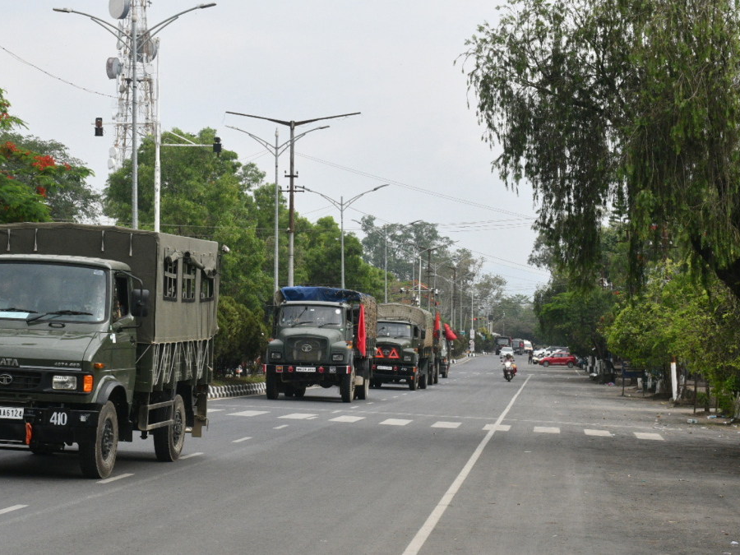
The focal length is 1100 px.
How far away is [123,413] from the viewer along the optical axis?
43.8ft

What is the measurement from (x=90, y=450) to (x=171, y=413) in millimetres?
2610

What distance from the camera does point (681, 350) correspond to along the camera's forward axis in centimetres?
3050

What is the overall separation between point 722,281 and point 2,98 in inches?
638

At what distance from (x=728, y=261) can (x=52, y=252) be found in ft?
36.4

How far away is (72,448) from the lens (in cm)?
1592

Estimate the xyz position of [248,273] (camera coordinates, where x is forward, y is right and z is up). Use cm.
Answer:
(5685, -630, 21)

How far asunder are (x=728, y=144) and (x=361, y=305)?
17.3 meters

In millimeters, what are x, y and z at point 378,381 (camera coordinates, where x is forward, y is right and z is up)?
(46759, 364, -4410)

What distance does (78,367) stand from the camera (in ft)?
38.6

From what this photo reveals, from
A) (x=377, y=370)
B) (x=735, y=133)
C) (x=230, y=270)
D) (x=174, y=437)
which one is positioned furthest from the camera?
(x=230, y=270)

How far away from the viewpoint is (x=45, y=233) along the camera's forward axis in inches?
534

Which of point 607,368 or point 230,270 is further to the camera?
point 607,368

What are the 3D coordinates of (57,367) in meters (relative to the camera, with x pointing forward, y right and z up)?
(11.73, -3.37, -0.97)

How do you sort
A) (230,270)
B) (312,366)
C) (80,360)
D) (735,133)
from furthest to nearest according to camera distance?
(230,270), (312,366), (735,133), (80,360)

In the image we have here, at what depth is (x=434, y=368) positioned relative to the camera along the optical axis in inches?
2146

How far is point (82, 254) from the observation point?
13572mm

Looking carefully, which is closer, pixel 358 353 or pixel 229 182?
pixel 358 353

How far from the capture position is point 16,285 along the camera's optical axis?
1252 cm

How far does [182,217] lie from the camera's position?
183 feet

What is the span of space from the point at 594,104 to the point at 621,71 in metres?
0.84

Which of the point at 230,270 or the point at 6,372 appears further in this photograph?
the point at 230,270

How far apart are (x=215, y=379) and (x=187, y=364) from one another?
2535 centimetres
